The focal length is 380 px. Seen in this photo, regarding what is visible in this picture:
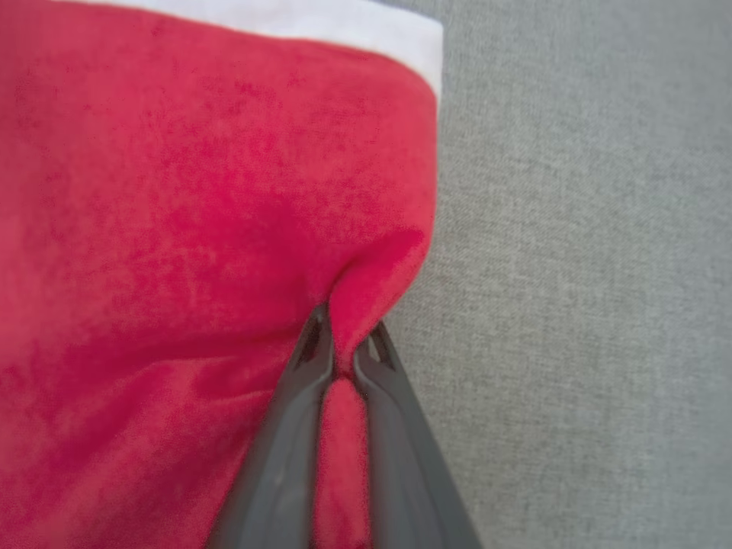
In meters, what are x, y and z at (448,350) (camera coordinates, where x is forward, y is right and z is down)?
(0.112, 0.025, 0.023)

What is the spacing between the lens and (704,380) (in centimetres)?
12.3

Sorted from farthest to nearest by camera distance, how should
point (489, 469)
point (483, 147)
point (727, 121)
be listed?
point (727, 121), point (483, 147), point (489, 469)

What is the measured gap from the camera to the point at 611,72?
0.149 m

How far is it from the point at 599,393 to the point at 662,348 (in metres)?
0.030

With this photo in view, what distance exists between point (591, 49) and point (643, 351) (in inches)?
4.62

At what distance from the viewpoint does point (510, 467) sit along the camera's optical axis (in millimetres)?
108

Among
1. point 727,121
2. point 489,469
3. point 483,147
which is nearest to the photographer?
point 489,469

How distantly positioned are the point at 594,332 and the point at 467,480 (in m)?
0.063

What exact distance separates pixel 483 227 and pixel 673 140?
9.1 cm

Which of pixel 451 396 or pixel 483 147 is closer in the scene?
pixel 451 396

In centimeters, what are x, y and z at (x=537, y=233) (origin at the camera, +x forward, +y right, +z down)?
(12.5, 5.7, -1.3)

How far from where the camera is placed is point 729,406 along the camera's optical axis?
0.123 m

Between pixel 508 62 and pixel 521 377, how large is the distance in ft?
0.371

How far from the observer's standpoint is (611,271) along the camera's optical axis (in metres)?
0.127

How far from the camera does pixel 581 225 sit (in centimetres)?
12.9

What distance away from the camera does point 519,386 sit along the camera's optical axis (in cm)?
11.3

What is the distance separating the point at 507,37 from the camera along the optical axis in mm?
145

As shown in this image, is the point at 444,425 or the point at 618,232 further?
the point at 618,232

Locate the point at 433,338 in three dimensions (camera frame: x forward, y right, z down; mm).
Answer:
(112, 21, 19)

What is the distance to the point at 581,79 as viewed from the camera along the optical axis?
145 mm

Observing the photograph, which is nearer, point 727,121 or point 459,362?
point 459,362
